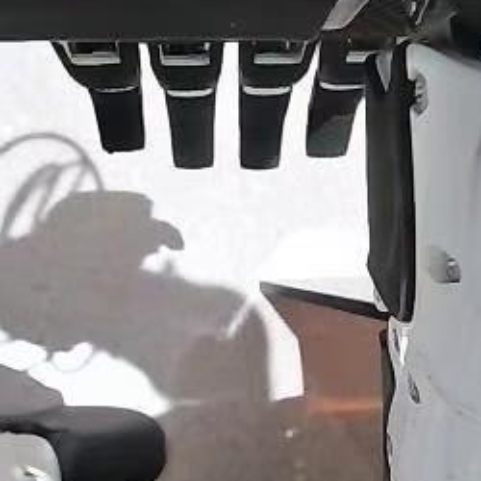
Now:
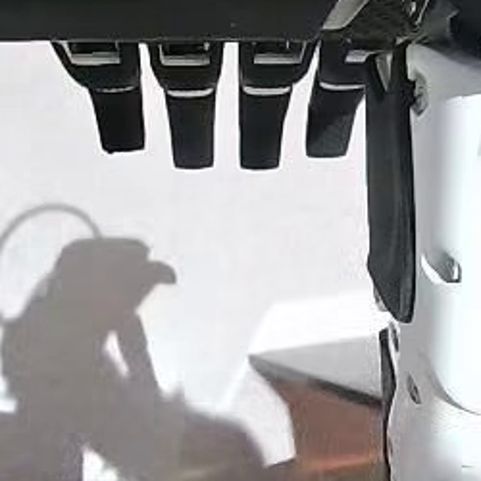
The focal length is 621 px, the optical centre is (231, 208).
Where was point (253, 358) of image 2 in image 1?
[262, 286]
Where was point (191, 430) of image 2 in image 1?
[190, 359]
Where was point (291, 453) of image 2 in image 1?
[299, 389]
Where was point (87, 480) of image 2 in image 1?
[72, 401]
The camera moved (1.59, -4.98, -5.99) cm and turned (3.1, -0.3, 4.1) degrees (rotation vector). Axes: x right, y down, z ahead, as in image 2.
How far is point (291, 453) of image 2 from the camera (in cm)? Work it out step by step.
In image 1: (299, 389)
Lens distortion: small
Without the rotation = (299, 389) rotated by (-3.1, 0.3, -4.1) degrees = (318, 421)
Disparity in y = 421 - 453 = -32 px
Pixels from centre = 421 - 208 = 213 px
Depth = (focal length × move down - pixels from centre × move ahead) / disparity = (621 × (-4.98) - 213 × (-5.99)) / (-32) = (-3092.58 - (-1275.87)) / (-32) = -1816.71 / (-32) = 56.8 cm
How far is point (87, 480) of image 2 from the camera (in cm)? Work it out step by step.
In image 1: (72, 401)
Lens distortion: small
Without the rotation = (72, 401) rotated by (-3.1, 0.3, -4.1) degrees = (88, 449)
Disparity in y = 449 - 480 = -31 px
Pixels from centre = 449 - 208 = 241 px
Depth = (focal length × move down - pixels from centre × move ahead) / disparity = (621 × (-4.98) - 241 × (-5.99)) / (-31) = (-3092.58 - (-1443.59)) / (-31) = -1648.99 / (-31) = 53.2 cm
